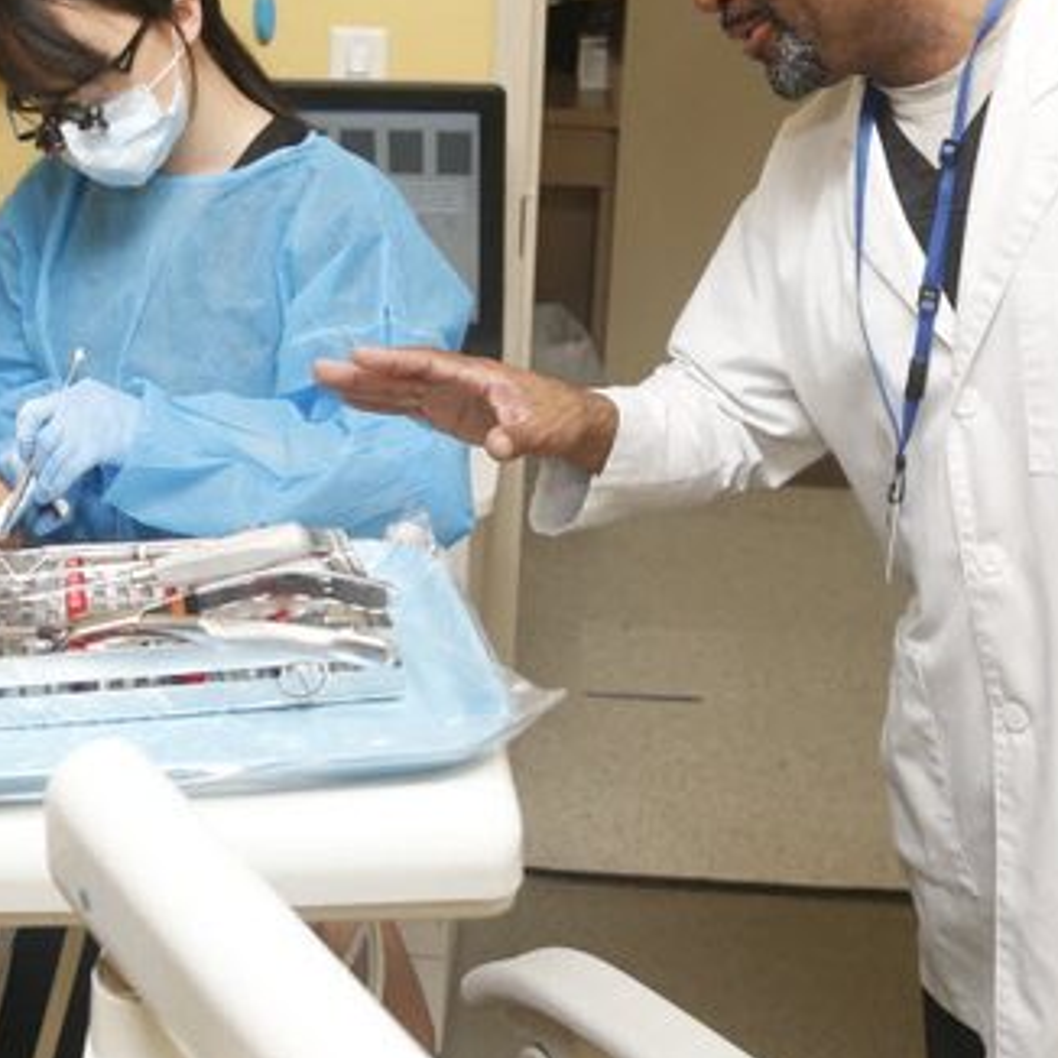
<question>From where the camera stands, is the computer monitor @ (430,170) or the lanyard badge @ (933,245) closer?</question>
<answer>The lanyard badge.</answer>
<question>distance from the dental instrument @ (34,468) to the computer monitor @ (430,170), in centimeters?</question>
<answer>80.2 cm.</answer>
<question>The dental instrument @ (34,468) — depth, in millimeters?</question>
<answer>1566 mm.</answer>
